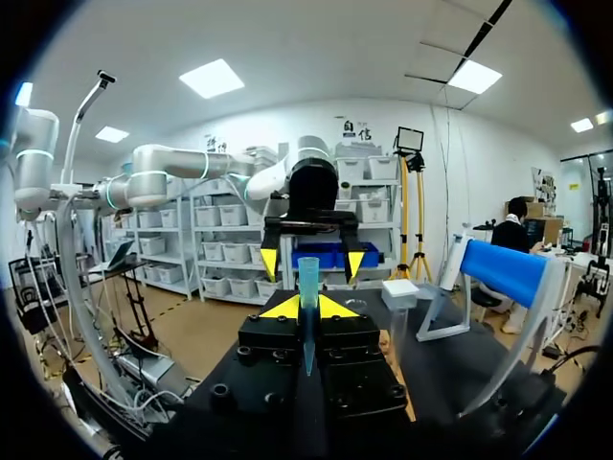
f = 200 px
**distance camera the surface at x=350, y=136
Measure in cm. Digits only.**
237.3

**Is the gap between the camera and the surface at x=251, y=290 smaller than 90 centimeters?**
No.

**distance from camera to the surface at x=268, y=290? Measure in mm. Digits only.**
2100

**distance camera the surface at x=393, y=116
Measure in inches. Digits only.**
89.8

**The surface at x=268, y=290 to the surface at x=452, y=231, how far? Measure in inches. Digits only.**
97.3

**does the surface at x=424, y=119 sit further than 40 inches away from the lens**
Yes.

